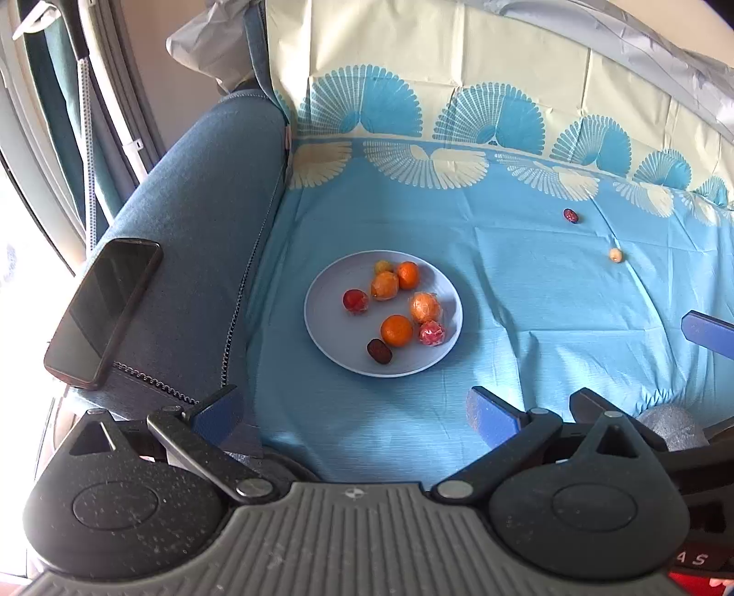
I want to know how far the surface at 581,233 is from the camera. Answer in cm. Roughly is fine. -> Looks like 53 cm.
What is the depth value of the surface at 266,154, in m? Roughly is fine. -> Estimated at 0.53 m.
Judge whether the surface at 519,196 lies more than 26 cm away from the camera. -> Yep.
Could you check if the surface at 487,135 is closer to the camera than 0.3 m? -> Nope.
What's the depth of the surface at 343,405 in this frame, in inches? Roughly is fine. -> Around 14 in.
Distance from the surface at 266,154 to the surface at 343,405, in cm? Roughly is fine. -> It comes to 43 cm.
